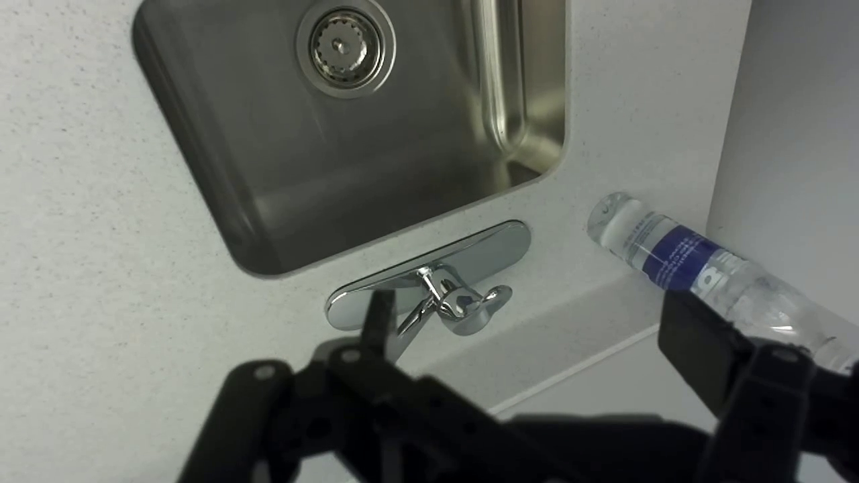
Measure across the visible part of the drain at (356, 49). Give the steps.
Physical span ≈ 11.5 cm
Opposite edges: (296, 49), (394, 49)
Span in pixels = 394 - 296 = 98 px
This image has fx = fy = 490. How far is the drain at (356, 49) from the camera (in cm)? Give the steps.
Depth = focal length · physical span / span in pixels = 490 · 11.5 / 98 = 57.5 cm
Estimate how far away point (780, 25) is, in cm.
64.7
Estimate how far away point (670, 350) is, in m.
0.155
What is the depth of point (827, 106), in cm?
63.6
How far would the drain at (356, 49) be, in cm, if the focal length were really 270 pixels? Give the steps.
Depth = focal length · physical span / span in pixels = 270 · 11.5 / 98 = 31.7 cm
